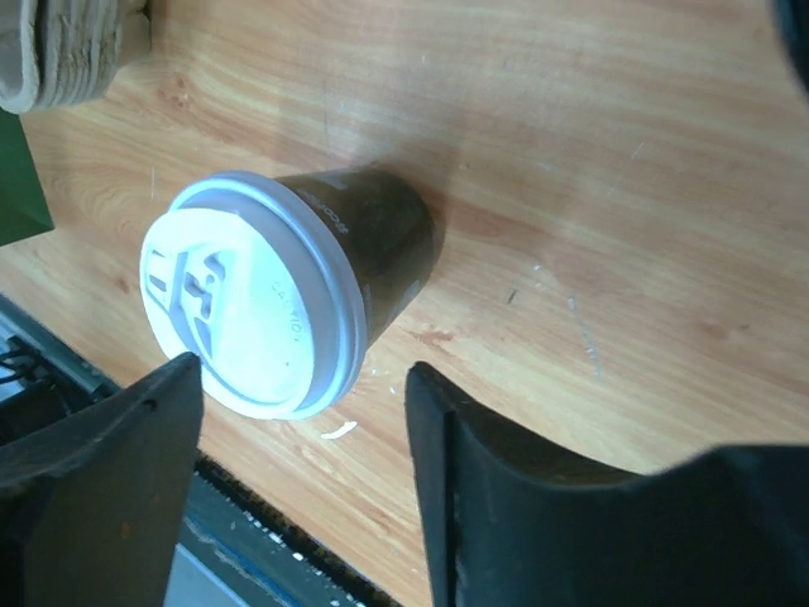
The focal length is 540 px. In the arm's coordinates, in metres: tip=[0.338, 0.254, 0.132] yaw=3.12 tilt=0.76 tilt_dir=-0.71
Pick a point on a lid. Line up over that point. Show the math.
Lid: pixel (238, 296)
Going straight down, the gripper lands at: (346, 336)
Offset right in the picture ≈ -0.038 m
Offset up in the picture ≈ 0.006 m
Picture right, in the arm's axes = (cos(yaw), sin(yaw)) = (cos(3.12), sin(3.12)) = (-1.000, 0.022)
Picture up, in the arm's axes = (-sin(yaw), cos(yaw)) = (-0.022, -1.000)
Move = offset right * picture right + offset up * picture up = -0.038 * (-1.000, 0.022) + 0.006 * (-0.022, -1.000) = (0.038, -0.007) m
Goal = tip + move = (0.338, 0.254) + (0.038, -0.007) = (0.376, 0.247) m
Distance to move = sqrt(0.038^2 + (-0.007)^2) = 0.039 m
Already lined up (within 0.02 m)? 0.039 >= 0.02, so no
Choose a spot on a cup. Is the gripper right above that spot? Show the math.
Cup: pixel (287, 259)
Going straight down, the gripper lands at: (346, 336)
Offset right in the picture ≈ -0.016 m
Offset up in the picture ≈ 0.024 m
Picture right, in the arm's axes = (cos(yaw), sin(yaw)) = (cos(3.12), sin(3.12)) = (-1.000, 0.022)
Picture up, in the arm's axes = (-sin(yaw), cos(yaw)) = (-0.022, -1.000)
Move = offset right * picture right + offset up * picture up = -0.016 * (-1.000, 0.022) + 0.024 * (-0.022, -1.000) = (0.015, -0.024) m
Goal = tip + move = (0.338, 0.254) + (0.015, -0.024) = (0.353, 0.230) m
Distance to move = sqrt(0.015^2 + (-0.024)^2) = 0.028 m
Lined up (within 0.02 m)? 0.028 >= 0.02, so no
